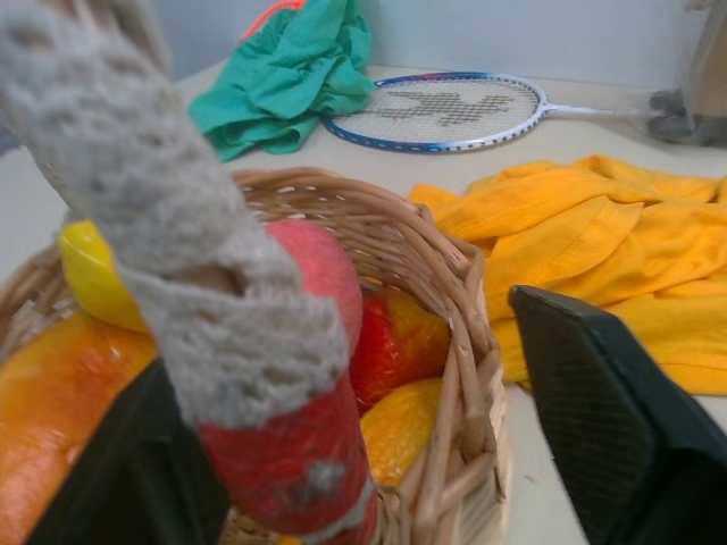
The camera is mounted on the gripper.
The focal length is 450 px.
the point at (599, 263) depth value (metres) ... 0.234
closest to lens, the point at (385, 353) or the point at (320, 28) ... point at (385, 353)
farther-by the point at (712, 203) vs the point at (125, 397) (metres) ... 0.214
